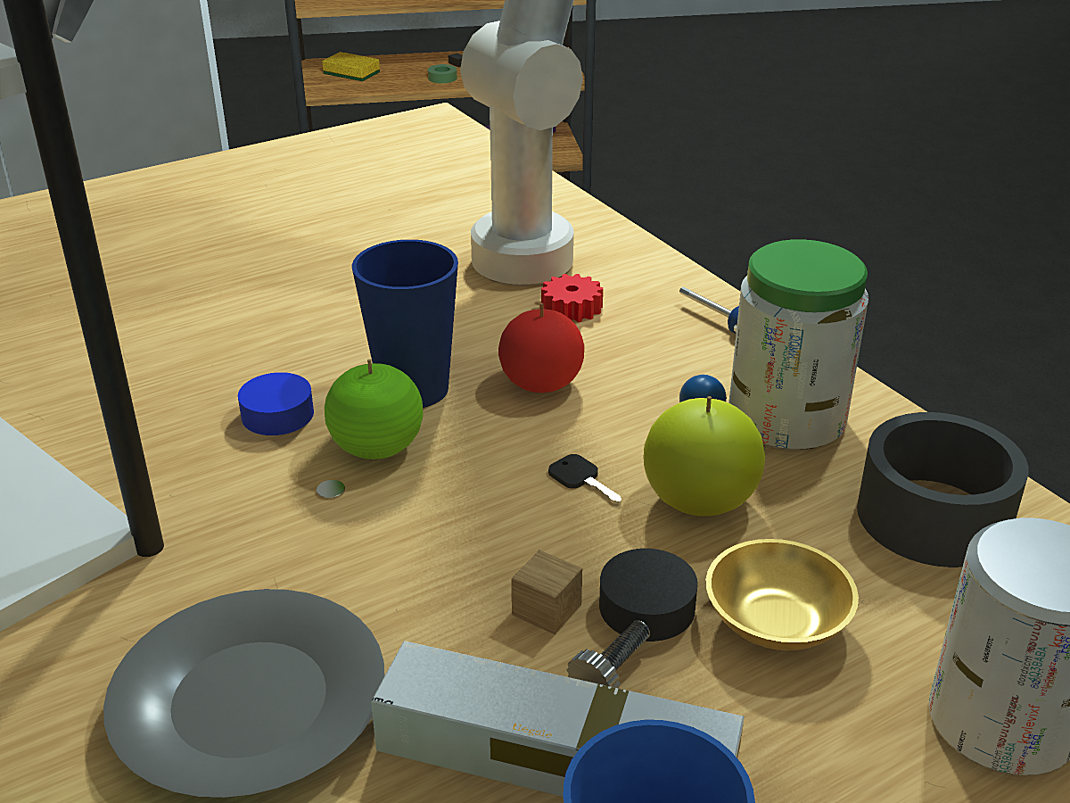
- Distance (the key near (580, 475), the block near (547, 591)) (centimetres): 14.2
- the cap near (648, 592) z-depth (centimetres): 69.1
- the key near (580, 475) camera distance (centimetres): 80.8
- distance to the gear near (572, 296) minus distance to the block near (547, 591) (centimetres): 29.7
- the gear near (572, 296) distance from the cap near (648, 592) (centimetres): 34.5
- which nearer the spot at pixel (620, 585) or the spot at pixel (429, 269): spot at pixel (620, 585)
